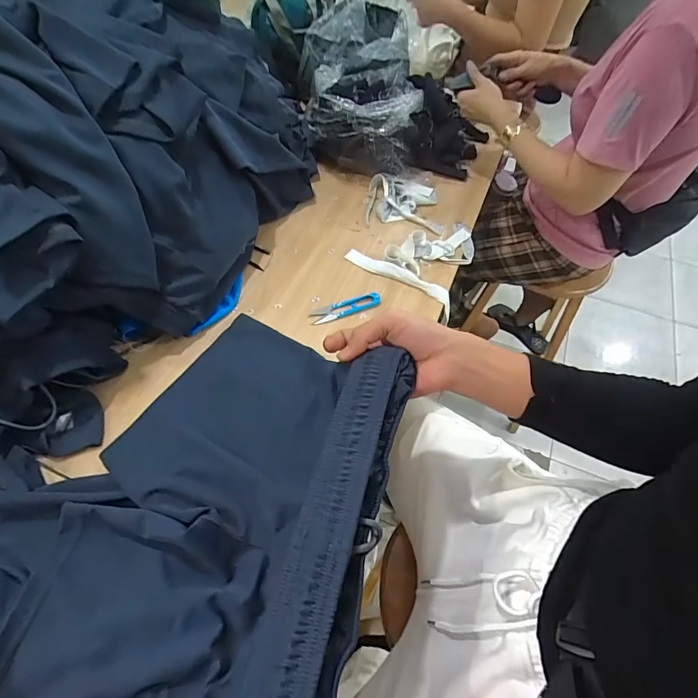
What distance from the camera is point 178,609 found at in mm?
414

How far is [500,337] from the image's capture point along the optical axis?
150.4 centimetres

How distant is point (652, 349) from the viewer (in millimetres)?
1643

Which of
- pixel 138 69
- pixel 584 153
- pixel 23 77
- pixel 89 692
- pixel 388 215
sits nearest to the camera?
pixel 89 692

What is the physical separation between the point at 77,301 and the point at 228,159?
317 millimetres

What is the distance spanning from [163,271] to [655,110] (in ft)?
2.376

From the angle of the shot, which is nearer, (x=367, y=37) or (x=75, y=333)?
(x=75, y=333)

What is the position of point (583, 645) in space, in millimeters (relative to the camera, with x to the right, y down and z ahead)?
(183, 231, 310)

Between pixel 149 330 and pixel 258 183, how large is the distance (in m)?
0.318

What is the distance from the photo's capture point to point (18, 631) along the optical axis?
394mm

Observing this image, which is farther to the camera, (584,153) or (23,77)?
(584,153)

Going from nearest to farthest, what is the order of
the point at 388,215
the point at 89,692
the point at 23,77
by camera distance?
1. the point at 89,692
2. the point at 23,77
3. the point at 388,215

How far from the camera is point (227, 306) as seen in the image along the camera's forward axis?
0.648m

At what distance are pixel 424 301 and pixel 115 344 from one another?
49.2 centimetres

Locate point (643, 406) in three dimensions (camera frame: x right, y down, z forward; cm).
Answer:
(28.5, 5.6, 38.4)

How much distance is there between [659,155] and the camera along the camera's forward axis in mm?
621

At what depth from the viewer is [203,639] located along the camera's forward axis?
1.292ft

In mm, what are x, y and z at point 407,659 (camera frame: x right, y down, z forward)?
(68, 360, 462)

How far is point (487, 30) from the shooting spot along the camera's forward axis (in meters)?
1.007

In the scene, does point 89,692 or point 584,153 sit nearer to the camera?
point 89,692

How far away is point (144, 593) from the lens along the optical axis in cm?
42.4

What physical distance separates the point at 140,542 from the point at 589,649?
446 millimetres

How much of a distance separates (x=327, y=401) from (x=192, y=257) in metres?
0.296
